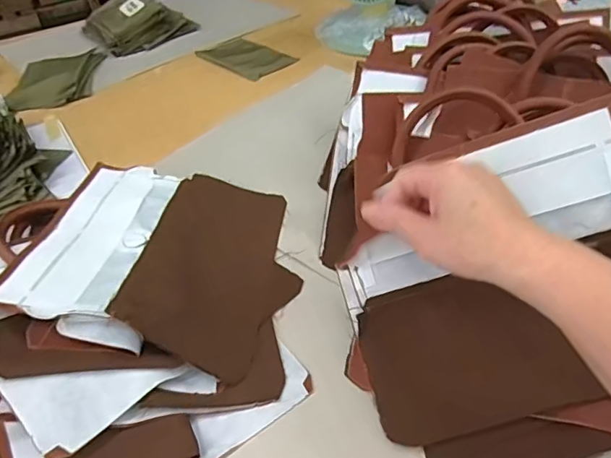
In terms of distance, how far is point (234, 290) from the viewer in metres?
0.454

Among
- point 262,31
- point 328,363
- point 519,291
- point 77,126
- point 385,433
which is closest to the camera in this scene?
point 519,291

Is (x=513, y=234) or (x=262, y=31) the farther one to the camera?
(x=262, y=31)

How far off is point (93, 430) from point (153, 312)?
0.093 meters

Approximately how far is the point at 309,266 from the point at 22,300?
0.252m

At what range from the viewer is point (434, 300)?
0.411m

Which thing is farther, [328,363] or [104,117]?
[104,117]

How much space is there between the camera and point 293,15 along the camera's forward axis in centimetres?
110.3

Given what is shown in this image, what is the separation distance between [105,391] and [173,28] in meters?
0.872

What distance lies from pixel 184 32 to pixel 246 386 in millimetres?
869

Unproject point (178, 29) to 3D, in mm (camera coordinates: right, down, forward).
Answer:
(-269, -422, 1043)

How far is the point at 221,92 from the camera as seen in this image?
2.666 ft

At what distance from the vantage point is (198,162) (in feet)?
2.154

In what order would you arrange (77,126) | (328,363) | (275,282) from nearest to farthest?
(328,363) < (275,282) < (77,126)

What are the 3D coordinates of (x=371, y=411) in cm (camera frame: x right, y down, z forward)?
(5.0, 13.8, 37.4)

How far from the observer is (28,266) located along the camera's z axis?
42.6cm

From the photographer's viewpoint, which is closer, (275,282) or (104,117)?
(275,282)

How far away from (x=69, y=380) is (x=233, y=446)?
0.130 m

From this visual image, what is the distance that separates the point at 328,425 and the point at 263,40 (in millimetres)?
829

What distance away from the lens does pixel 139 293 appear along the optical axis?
1.331ft

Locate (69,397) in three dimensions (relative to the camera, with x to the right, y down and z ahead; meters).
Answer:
(-0.171, 0.122, 0.356)

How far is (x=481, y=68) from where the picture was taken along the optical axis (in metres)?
0.466

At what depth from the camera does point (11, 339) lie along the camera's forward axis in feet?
1.221
